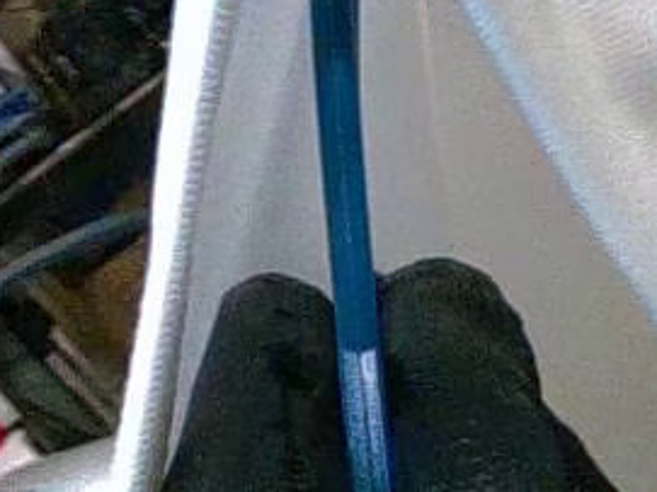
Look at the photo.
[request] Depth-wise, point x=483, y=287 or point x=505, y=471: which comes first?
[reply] point x=505, y=471
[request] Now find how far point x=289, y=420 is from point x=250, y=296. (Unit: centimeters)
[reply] 1.8cm
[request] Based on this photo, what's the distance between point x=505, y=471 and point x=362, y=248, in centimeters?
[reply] 2.2cm
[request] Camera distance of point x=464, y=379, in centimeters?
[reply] 7.4cm
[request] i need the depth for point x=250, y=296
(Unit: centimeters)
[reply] 8.7cm
